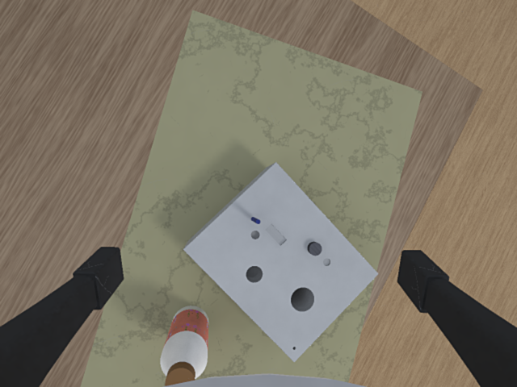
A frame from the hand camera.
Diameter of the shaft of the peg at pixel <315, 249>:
2 cm
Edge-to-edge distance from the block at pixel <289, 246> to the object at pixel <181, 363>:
6 cm
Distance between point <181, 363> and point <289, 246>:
18 cm
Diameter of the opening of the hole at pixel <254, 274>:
2 cm
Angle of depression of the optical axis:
82°
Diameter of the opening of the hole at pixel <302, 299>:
3 cm
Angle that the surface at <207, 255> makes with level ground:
0°
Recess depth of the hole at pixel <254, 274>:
3 cm
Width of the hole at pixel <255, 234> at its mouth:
1 cm
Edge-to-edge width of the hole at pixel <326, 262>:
1 cm
